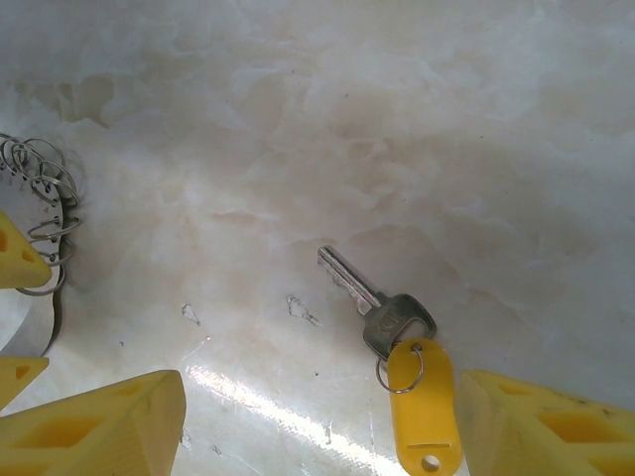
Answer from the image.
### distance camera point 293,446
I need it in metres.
0.152

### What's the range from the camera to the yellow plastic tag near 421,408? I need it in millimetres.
134

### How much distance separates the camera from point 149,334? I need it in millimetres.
179

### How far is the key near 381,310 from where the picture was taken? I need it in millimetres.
145

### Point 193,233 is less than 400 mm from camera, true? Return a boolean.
true

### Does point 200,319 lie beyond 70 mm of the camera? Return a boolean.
true

